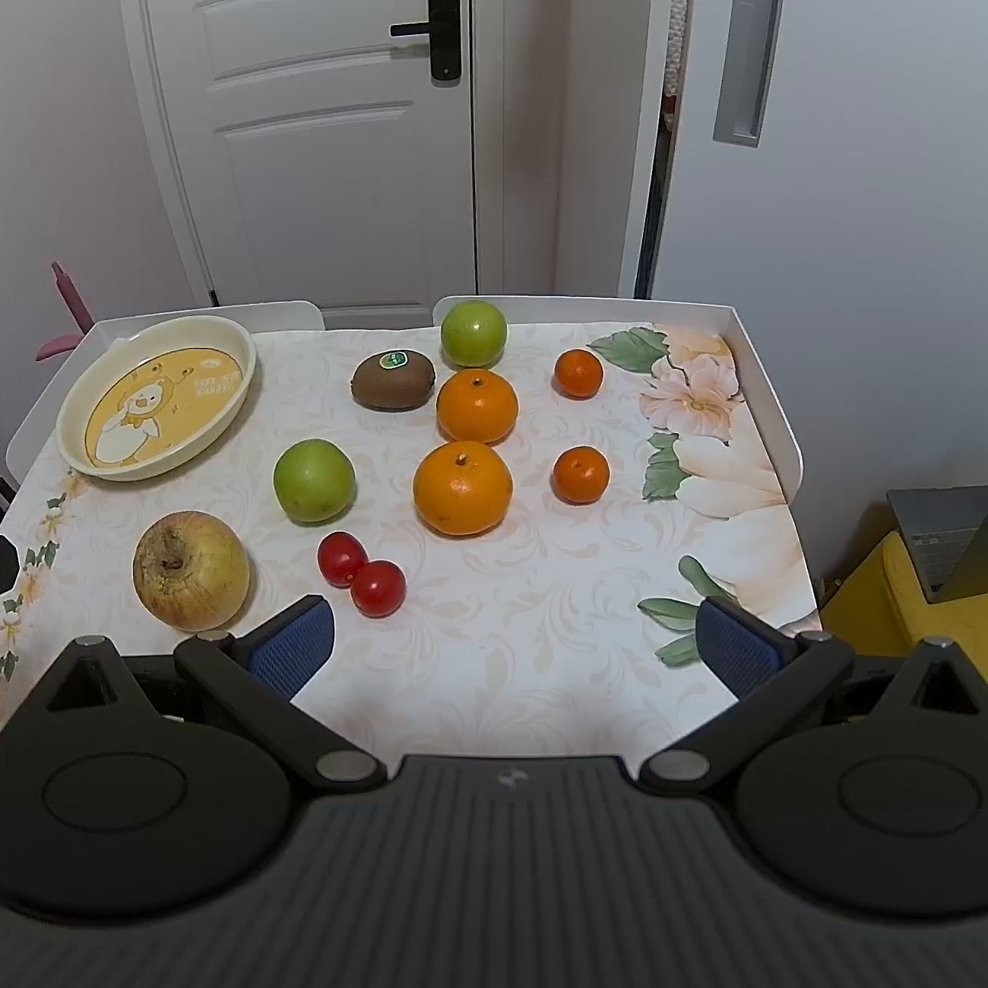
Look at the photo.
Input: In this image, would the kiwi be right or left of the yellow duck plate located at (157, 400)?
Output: right
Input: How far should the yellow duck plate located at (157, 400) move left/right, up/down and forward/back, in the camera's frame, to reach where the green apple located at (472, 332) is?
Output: right 29.0 centimeters; up 4.7 centimeters; forward 0.2 centimeters
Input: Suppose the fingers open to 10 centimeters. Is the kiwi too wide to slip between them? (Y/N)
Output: N
